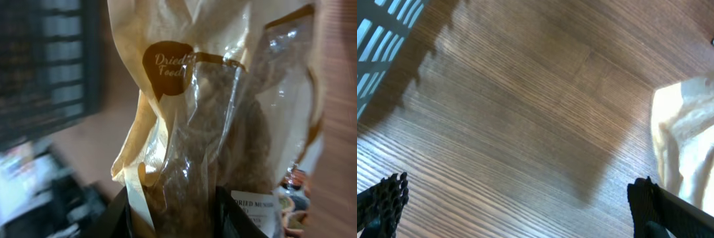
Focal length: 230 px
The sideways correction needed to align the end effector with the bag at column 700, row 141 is 278 mm to the right.
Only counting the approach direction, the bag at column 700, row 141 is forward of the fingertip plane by 218 mm.
